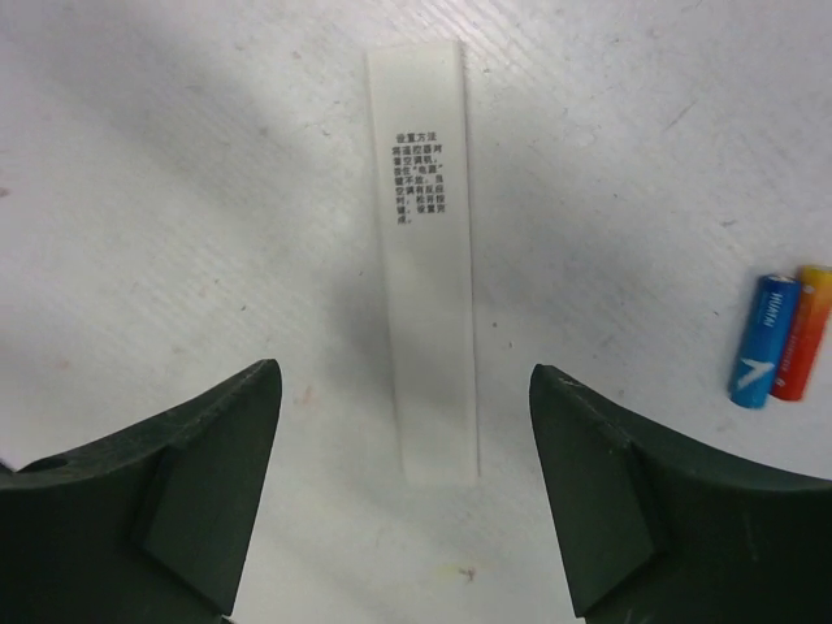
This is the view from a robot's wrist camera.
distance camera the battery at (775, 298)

Roughly 15.1 centimeters from the viewpoint.

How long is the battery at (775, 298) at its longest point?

Probably 4.3 centimeters.

